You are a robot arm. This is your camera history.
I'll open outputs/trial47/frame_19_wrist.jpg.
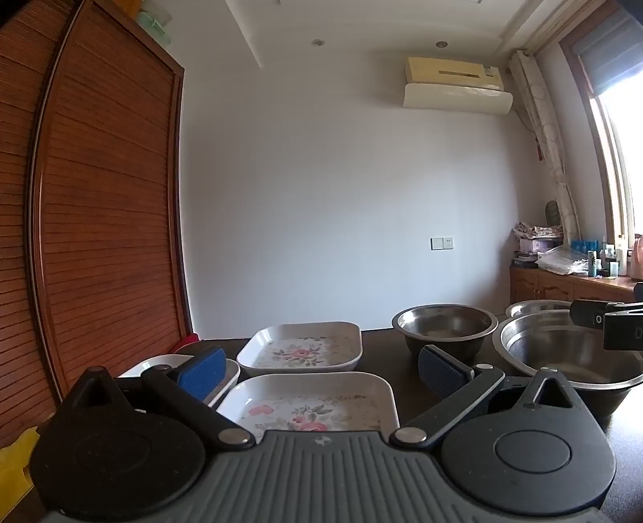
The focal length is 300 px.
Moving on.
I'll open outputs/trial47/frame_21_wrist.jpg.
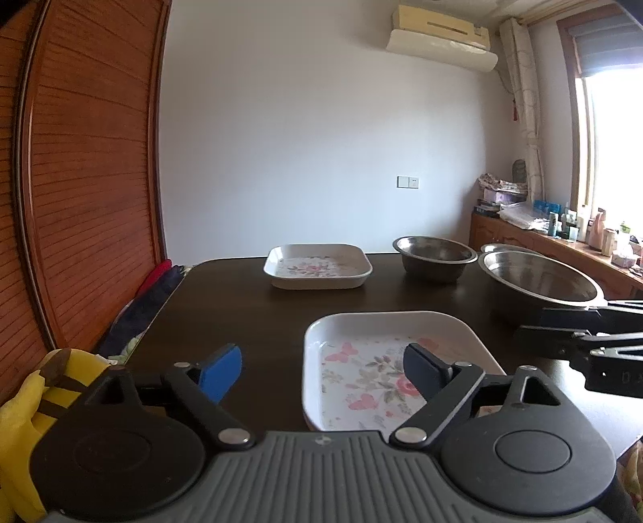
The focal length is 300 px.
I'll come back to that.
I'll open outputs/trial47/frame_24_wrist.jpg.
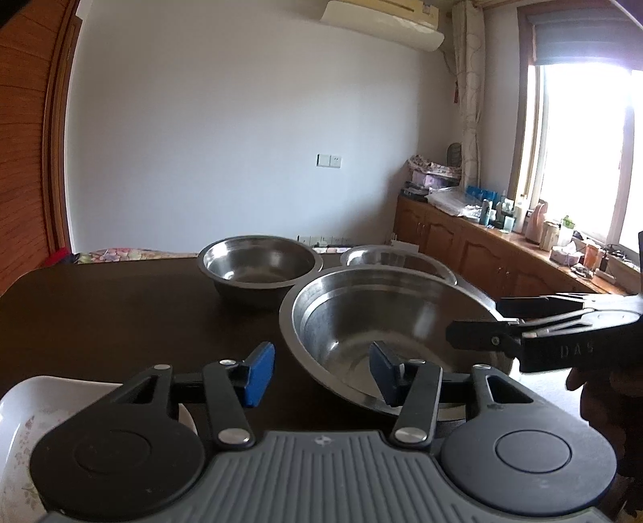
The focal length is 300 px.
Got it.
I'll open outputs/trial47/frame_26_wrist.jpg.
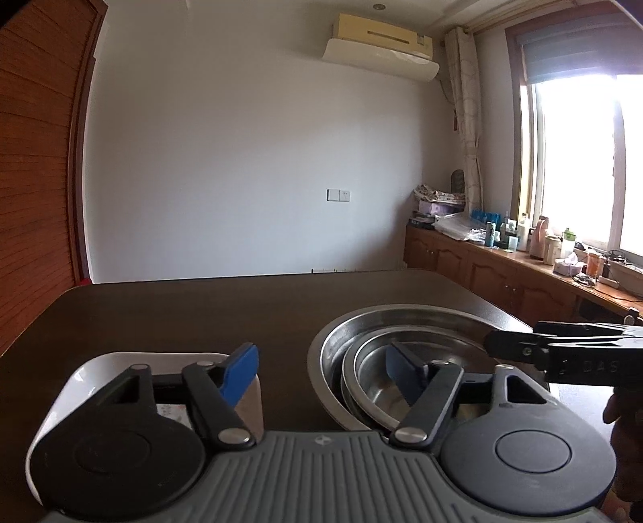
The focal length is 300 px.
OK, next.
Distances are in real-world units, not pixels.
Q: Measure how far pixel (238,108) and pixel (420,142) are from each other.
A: Approx. 131 cm.
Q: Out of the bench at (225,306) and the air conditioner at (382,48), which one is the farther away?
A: The air conditioner.
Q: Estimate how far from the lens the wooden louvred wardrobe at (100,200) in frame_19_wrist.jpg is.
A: Approx. 64 cm.
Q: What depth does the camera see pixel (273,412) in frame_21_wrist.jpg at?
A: Approx. 18 cm.
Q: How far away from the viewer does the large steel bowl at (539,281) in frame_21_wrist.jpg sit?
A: Approx. 32 cm.
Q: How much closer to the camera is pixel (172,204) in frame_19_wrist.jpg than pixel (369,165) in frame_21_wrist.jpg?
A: 85 cm.
